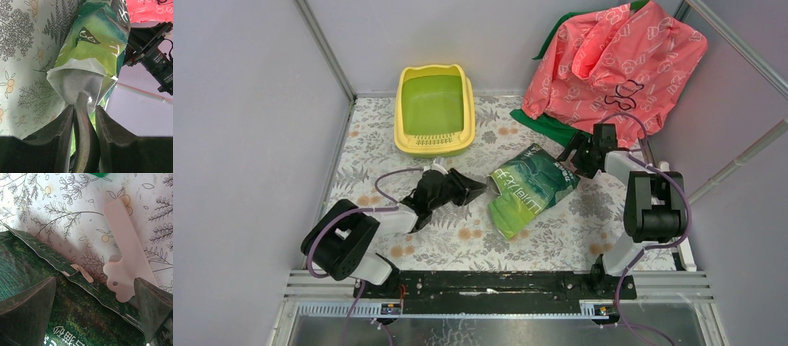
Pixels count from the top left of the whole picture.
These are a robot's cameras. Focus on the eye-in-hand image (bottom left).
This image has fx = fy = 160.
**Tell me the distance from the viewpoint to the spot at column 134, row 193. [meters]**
0.138 m

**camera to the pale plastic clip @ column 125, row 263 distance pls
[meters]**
0.156 m

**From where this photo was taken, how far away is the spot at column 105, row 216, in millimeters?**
158 mm

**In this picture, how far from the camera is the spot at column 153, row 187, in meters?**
0.129 m

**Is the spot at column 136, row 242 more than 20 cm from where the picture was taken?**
no

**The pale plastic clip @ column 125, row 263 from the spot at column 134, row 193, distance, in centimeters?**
6.5 cm

